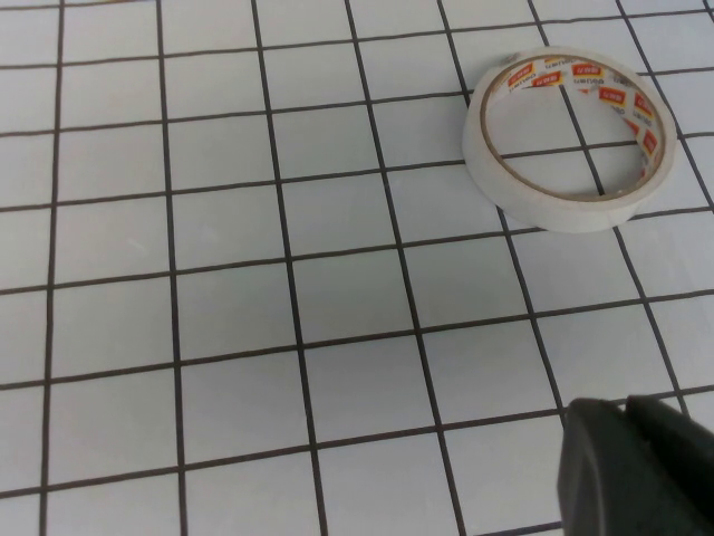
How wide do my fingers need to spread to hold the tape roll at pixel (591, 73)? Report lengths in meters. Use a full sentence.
The tape roll at pixel (591, 73) is roughly 0.098 meters across.
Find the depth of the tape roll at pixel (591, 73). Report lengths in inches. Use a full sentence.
The z-distance from the camera to the tape roll at pixel (591, 73) is 14.1 inches.
